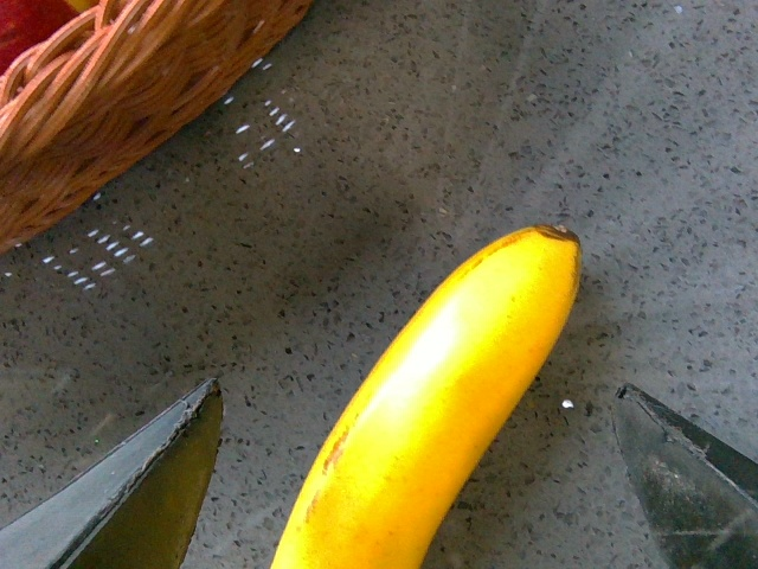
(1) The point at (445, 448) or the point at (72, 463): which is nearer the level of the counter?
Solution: point at (72, 463)
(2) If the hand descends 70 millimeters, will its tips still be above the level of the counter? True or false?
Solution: False.
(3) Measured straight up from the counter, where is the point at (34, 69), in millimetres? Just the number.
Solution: 63
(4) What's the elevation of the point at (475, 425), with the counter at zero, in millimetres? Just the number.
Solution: 34
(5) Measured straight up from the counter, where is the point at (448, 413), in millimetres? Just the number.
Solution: 37
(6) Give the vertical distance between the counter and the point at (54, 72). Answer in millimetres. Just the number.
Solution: 64
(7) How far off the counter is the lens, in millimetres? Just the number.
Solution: 160
